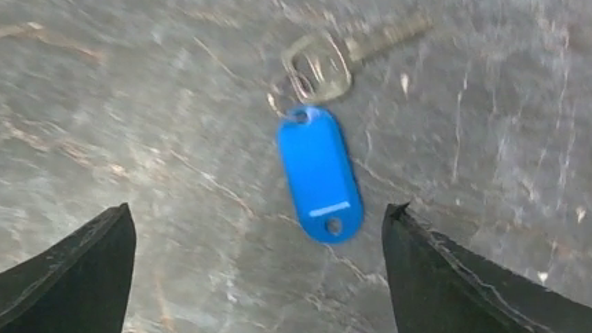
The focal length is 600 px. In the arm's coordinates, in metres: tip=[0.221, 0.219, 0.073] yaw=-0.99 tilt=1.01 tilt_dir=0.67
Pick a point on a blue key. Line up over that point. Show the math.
Blue key: at (313, 153)
Going straight down, the gripper lands at: (284, 218)
Gap right in the image: about 0.011 m
Gap up in the image: about 0.023 m
Image right, in the arm's axes = (cos(yaw), sin(yaw)) = (cos(-0.99), sin(-0.99)) = (0.549, -0.836)
Image up, in the arm's axes = (-sin(yaw), cos(yaw)) = (0.836, 0.549)
Move = gap right * image right + gap up * image up = 0.011 * (0.549, -0.836) + 0.023 * (0.836, 0.549) = (0.025, 0.003) m
Goal = tip + move = (0.221, 0.219) + (0.025, 0.003) = (0.246, 0.222) m
Length of the move = sqrt(0.025^2 + 0.003^2) = 0.025 m
Lined up before moving (within 0.02 m)? 0.025 >= 0.02, so no
